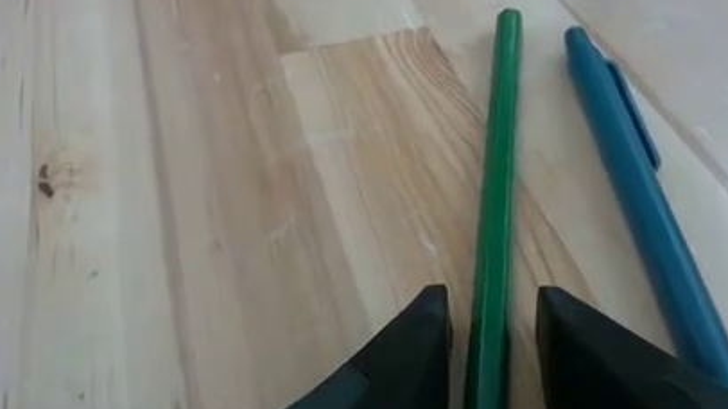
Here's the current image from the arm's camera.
How far off is the green pencil near (x=495, y=191) from whoever took this picture in centimeters? Answer: 9.8 centimetres.
From the viewpoint of this shot, is the teal pen near (x=639, y=191) under 20 centimetres away? True or false? Answer: True.
From the viewpoint of this shot, is pixel (x=208, y=278) under 20 centimetres away? True or false? Answer: True.
Which is closer: pixel (x=305, y=27), pixel (x=153, y=257)? Answer: Pixel (x=153, y=257).
Estimate the distance between the camera and pixel (x=323, y=287). Report lengths in centimeters. Answer: 9.2 centimetres.
If I'm looking through this camera, how far away is pixel (x=721, y=356) in centimeters? Answer: 7.7 centimetres.
